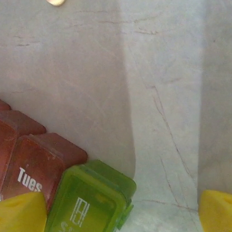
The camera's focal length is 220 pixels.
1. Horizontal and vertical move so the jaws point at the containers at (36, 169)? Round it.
Shift 4cm left and 1cm up.
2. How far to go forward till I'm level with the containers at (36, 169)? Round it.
That'd be 1cm.
